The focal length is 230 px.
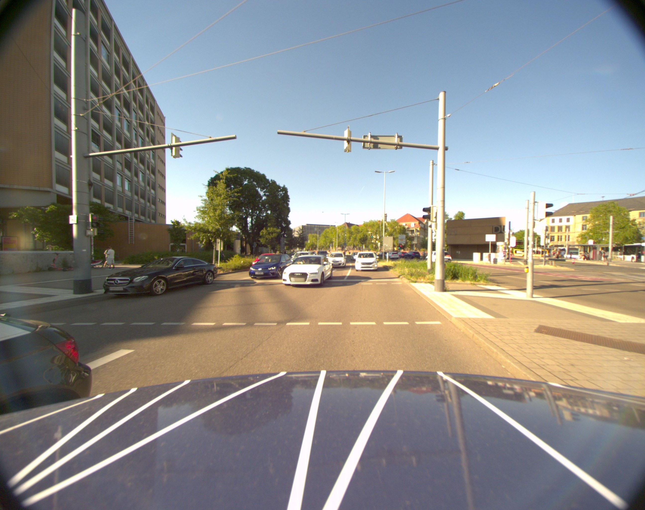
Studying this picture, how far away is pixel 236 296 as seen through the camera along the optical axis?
28.8 feet

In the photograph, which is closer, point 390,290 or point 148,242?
point 390,290

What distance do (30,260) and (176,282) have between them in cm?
1303

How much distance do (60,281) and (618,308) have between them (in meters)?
23.4

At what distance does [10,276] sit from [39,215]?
13298 millimetres

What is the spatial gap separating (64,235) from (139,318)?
91.5 ft

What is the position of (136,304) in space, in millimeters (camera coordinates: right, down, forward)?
(-6342, 1591, 7665)

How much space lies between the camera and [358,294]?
874 centimetres

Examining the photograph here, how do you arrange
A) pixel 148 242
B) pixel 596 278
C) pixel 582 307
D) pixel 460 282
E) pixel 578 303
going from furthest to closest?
pixel 148 242
pixel 596 278
pixel 460 282
pixel 578 303
pixel 582 307

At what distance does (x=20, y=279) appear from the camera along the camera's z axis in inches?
479

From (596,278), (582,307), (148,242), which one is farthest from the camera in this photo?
(148,242)

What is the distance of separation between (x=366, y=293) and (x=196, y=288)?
810cm

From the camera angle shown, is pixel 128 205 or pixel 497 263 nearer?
pixel 497 263

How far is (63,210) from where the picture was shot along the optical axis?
74.4 ft

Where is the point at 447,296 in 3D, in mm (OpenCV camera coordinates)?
(4481, 1400, 8198)

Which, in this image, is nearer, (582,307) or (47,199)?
(582,307)

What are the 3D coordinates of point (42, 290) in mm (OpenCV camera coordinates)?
(-12039, 1393, 9704)

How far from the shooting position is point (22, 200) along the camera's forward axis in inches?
906

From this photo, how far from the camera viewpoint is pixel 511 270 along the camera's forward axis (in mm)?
18900

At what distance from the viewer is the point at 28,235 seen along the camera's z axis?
915 inches

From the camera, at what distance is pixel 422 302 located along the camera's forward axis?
7.20 m

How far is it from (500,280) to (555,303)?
22.6ft

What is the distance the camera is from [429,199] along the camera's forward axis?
14174 millimetres
